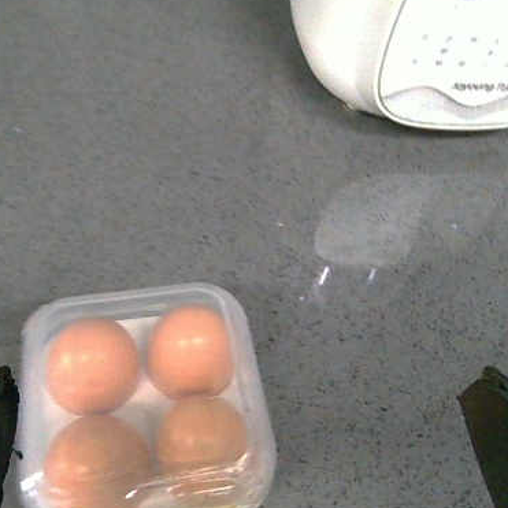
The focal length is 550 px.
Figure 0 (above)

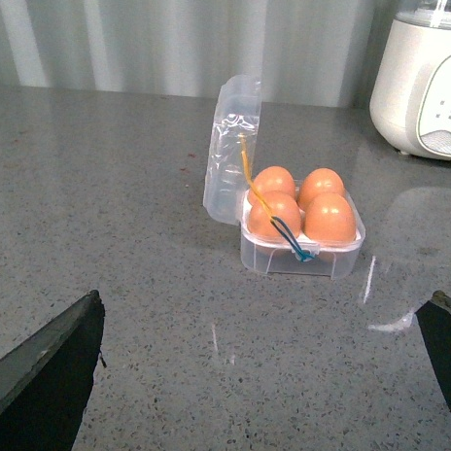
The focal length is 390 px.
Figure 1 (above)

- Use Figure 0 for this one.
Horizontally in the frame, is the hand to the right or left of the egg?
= right
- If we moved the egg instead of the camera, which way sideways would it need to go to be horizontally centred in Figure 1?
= left
